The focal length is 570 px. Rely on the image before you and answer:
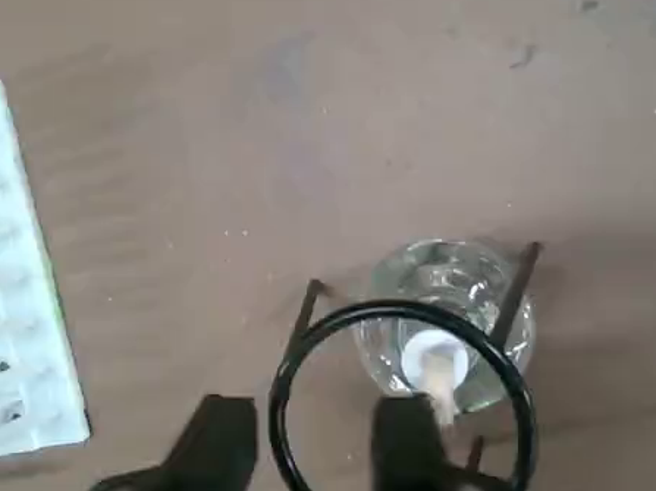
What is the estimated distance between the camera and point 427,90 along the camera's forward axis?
275 millimetres

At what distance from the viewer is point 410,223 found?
28.5 centimetres

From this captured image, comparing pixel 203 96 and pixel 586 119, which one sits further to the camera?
pixel 203 96

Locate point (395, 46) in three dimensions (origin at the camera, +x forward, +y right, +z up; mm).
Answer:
(277, 33, 98)

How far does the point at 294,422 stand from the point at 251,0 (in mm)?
226

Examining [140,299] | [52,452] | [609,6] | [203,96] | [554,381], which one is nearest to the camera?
[609,6]

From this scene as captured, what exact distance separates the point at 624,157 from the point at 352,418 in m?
0.188

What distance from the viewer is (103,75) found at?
31.9cm

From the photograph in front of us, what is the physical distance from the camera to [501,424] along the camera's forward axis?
28.4cm

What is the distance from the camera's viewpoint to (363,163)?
287 millimetres

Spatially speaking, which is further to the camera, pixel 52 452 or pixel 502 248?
pixel 52 452

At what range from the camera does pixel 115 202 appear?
326mm

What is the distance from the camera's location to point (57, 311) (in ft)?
1.124

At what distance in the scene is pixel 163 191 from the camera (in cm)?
31.8

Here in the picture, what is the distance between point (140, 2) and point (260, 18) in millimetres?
70

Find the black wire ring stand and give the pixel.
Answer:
[392, 311]

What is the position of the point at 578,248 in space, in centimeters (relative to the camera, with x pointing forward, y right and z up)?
(26.5, 12.0, -0.1)

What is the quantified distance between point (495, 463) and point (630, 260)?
0.402 feet
